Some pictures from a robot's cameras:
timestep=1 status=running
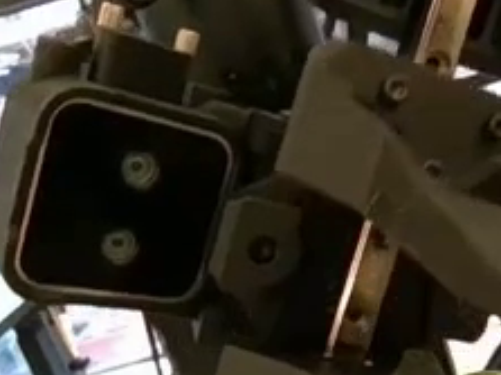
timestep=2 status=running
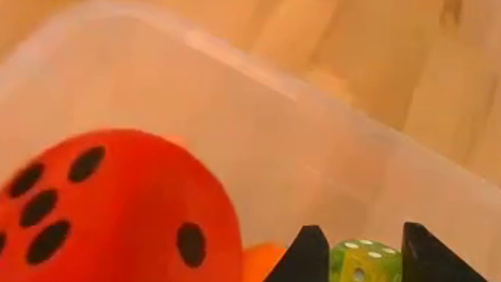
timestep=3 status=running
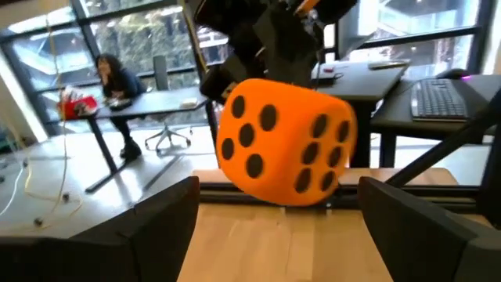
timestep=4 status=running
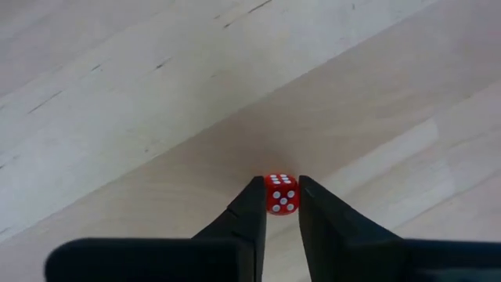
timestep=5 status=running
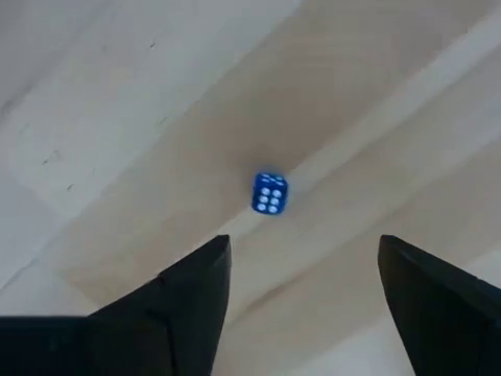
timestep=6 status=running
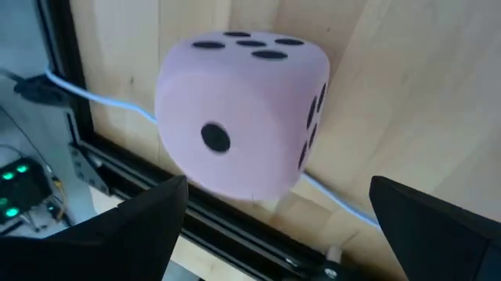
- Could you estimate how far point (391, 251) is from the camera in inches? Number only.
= 8.0
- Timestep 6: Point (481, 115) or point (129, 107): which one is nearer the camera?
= point (481, 115)
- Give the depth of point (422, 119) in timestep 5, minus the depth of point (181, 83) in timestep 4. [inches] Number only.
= 1.6
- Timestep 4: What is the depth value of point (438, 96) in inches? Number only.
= 4.4
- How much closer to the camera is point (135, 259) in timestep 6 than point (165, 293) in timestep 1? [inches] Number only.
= 4.0
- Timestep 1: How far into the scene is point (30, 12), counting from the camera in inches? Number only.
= 135.6
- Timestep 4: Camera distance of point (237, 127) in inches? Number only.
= 4.0
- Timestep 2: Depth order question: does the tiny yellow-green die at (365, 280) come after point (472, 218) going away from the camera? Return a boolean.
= False
